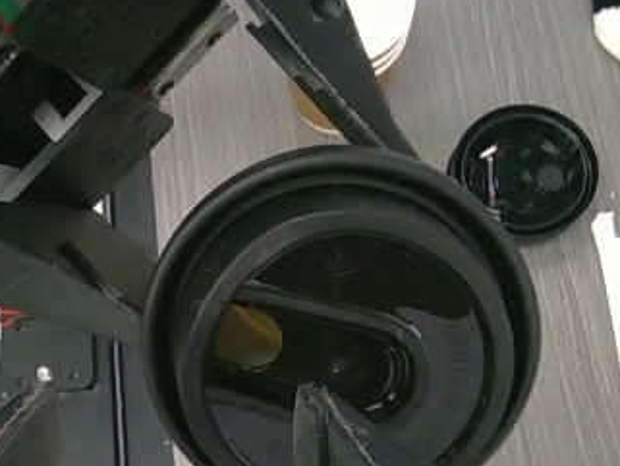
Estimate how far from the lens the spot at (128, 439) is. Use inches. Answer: 20.1 inches.
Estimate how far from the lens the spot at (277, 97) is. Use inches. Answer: 23.1 inches.
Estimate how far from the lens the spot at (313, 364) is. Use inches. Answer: 6.4 inches.
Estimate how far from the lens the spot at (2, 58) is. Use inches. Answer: 6.1 inches.
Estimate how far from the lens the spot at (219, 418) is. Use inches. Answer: 6.3 inches.
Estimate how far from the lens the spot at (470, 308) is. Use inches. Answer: 6.3 inches.
